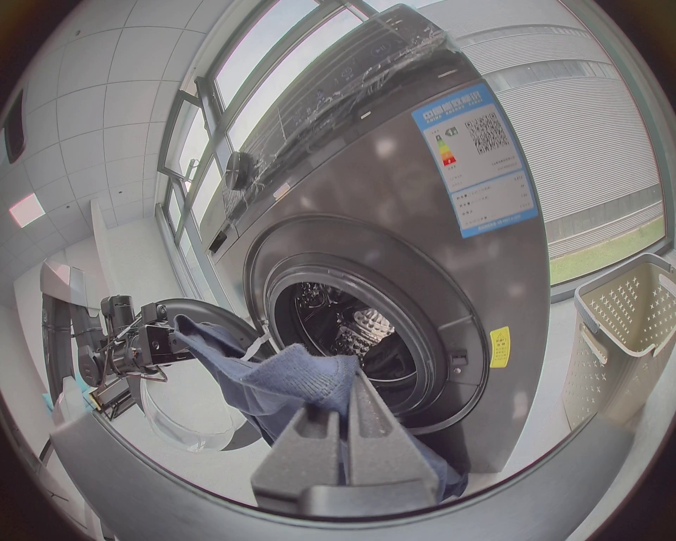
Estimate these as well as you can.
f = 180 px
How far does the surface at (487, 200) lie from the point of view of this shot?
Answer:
4.3 in
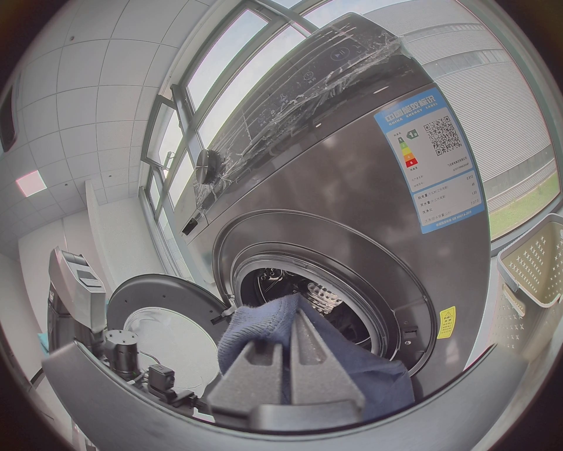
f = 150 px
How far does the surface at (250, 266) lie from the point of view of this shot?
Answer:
10.0 in
